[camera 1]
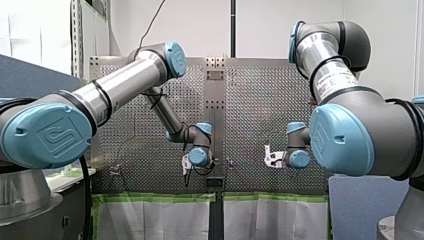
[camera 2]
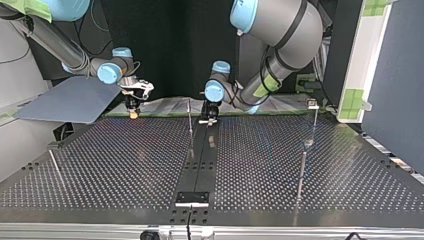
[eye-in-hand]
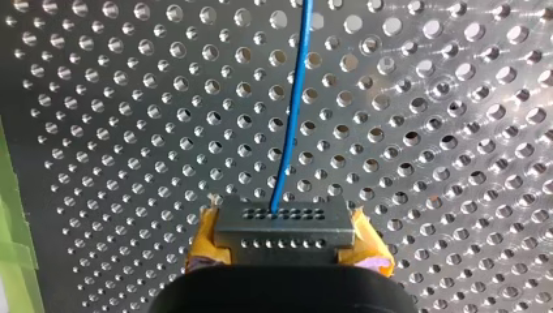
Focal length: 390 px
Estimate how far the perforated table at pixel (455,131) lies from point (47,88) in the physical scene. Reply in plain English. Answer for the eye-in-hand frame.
The distance separating point (47,88) and the perforated table at pixel (455,131) is roughly 25.8cm.
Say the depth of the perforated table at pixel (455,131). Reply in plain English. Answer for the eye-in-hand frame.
The range from the camera to the perforated table at pixel (455,131) is 22.2cm.
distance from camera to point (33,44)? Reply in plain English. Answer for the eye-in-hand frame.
In camera coordinates, point (33,44) has a depth of 25.1cm.
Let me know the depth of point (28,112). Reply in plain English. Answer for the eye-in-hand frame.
Measured from the camera, point (28,112) is 27.4cm away.
